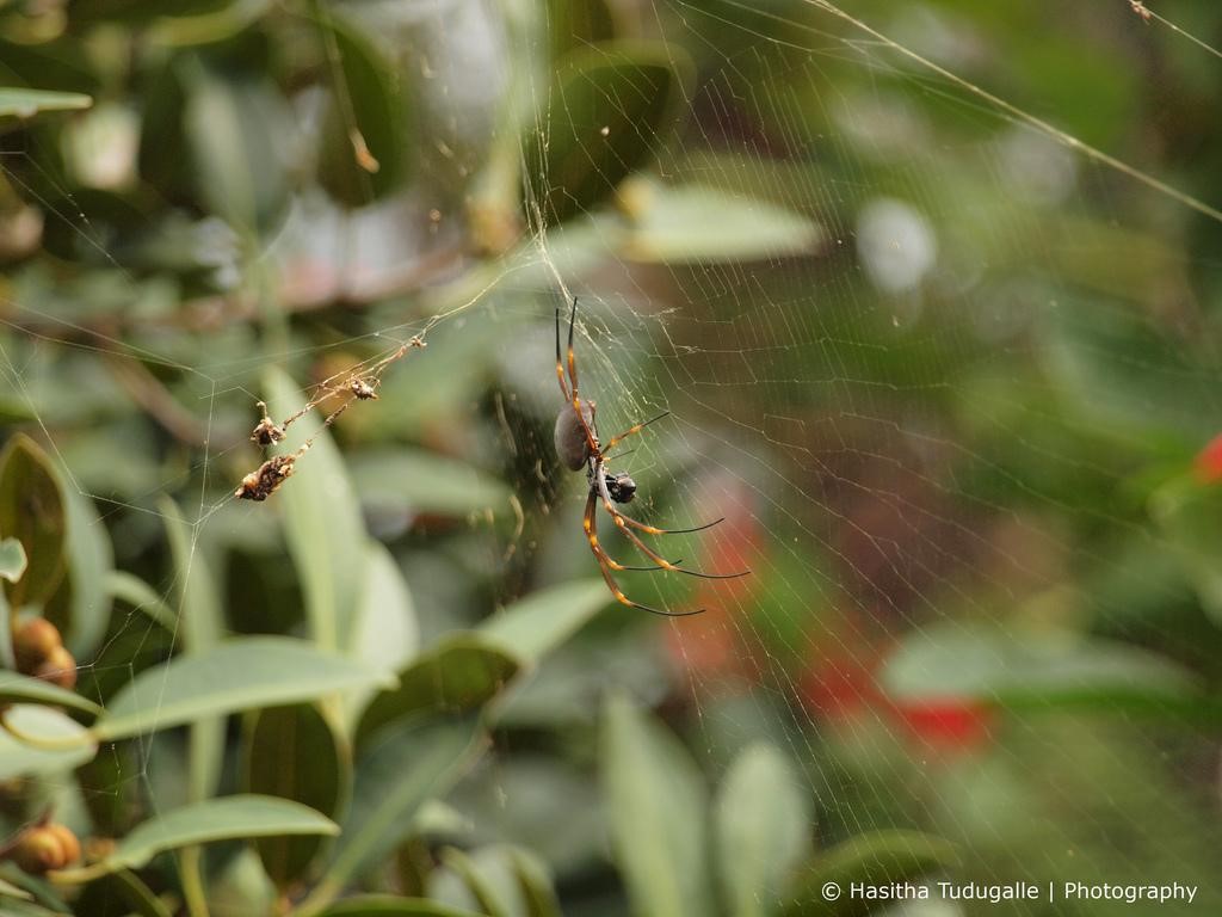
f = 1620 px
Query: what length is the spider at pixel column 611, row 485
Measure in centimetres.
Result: I'd guess 9.3 cm.
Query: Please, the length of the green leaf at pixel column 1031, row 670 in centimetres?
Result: It measures roughly 9.8 cm.
